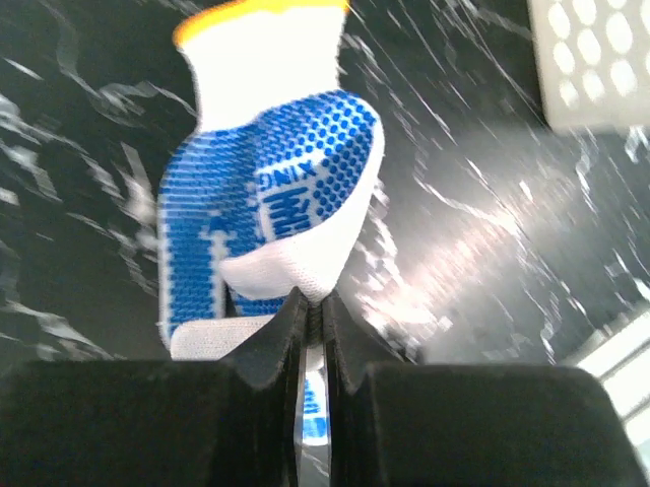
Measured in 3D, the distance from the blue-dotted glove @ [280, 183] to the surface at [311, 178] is 12 millimeters.
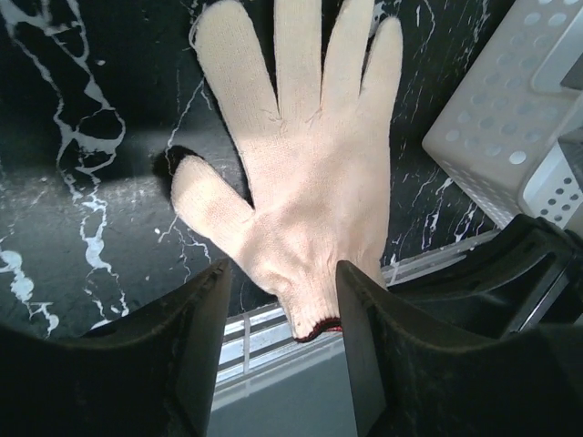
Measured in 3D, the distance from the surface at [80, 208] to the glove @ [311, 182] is 124 millimeters.
